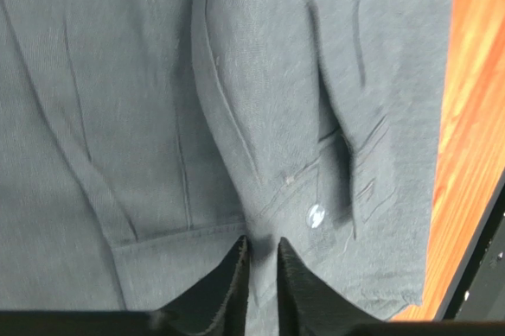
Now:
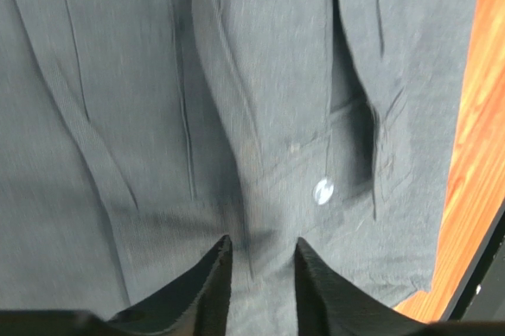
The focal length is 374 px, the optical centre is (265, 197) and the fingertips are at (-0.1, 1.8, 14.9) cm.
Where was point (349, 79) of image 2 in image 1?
[330, 112]
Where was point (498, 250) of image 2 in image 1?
[484, 257]
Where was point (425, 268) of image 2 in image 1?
[415, 282]
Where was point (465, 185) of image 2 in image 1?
[447, 194]
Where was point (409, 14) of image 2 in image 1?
[387, 47]
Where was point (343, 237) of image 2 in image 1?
[335, 257]
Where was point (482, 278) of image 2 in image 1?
[469, 284]
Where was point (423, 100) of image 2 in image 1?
[405, 124]
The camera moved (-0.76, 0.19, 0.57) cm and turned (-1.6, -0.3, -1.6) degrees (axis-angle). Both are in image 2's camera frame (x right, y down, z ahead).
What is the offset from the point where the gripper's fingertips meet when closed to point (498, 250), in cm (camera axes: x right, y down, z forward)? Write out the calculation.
Same point in image 1: (484, 257)
Lens distortion: small
Without the rotation = (484, 257) rotated by (1.6, 0.3, 1.6) degrees = (484, 253)
Parallax in x = 484 - 498 = -14 px
Pixels from centre = 484 - 265 = 219 px
Depth = (focal length · move right - pixels from centre · move ahead) / parallax = (374 · (-0.76) - 219 · 0.57) / (-14) = (-284.24 - 124.83) / (-14) = -409.07 / (-14) = 29.2 cm
Right of the camera ≈ 18.4 cm
Down from the camera ≈ 4.2 cm
From the fingertips = (right, down, depth) - fingertips = (18.4, 4.2, 29.2) - (-0.1, 1.8, 14.9) = (18.5, 2.4, 14.3) cm
Between the fingers? no
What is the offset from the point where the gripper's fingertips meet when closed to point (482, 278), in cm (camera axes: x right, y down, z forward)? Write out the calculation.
Same point in image 1: (469, 284)
Lens distortion: small
Without the rotation = (469, 284) rotated by (1.6, 0.3, 1.6) degrees = (468, 279)
Parallax in x = 468 - 482 = -14 px
Pixels from centre = 468 - 265 = 203 px
Depth = (focal length · move right - pixels from centre · move ahead) / parallax = (374 · (-0.76) - 203 · 0.57) / (-14) = (-284.24 - 115.71) / (-14) = -399.95 / (-14) = 28.6 cm
Right of the camera = (x - centre x) · depth / focal length = (482 - 265) · 28.6 / 374 = 16.6 cm
Down from the camera = (y - centre y) · depth / focal length = (278 - 197) · 28.6 / 374 = 6.2 cm
From the fingertips = (right, down, depth) - fingertips = (16.6, 6.2, 28.6) - (-0.1, 1.8, 14.9) = (16.7, 4.4, 13.7) cm
Between the fingers? no
